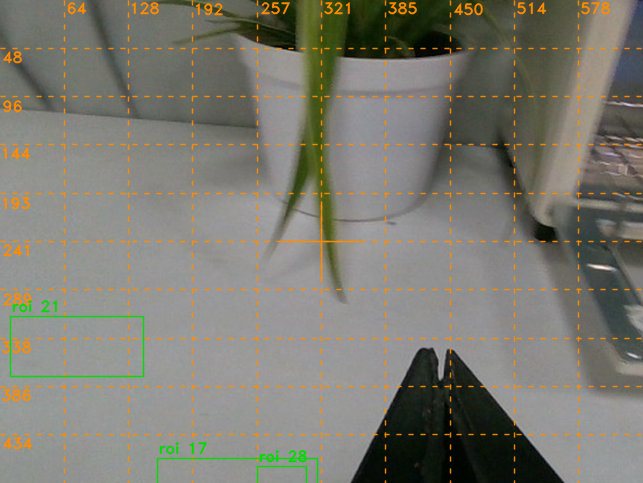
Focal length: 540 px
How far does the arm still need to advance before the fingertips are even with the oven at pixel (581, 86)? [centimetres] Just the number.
26.5

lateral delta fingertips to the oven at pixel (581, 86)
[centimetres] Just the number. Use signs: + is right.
11.6

